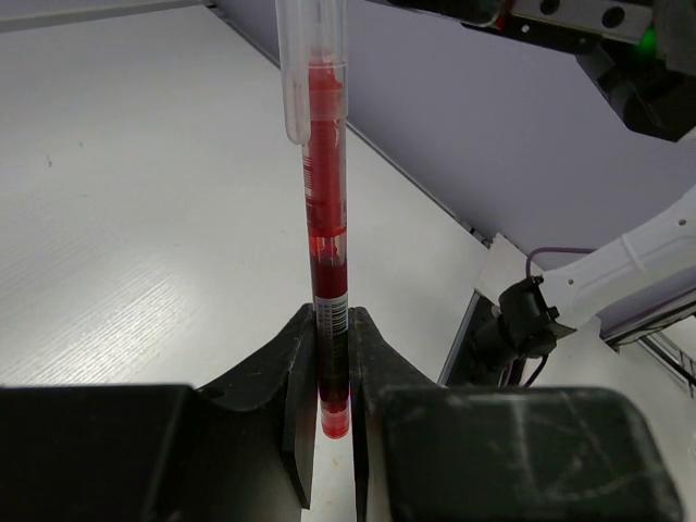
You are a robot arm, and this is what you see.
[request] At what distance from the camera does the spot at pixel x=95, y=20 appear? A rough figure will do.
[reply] Its depth is about 61 cm.
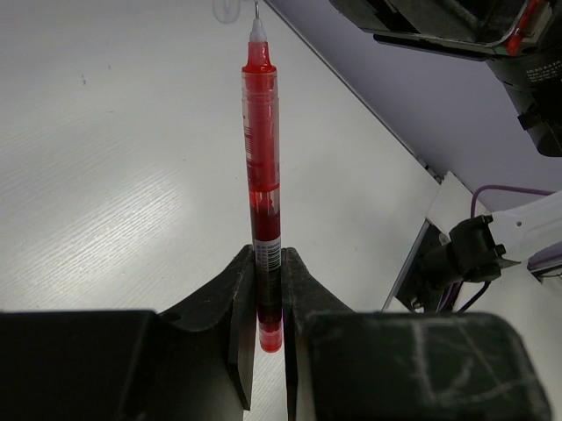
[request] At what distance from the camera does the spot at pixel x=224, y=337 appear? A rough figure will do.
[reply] Its depth is about 7 cm.
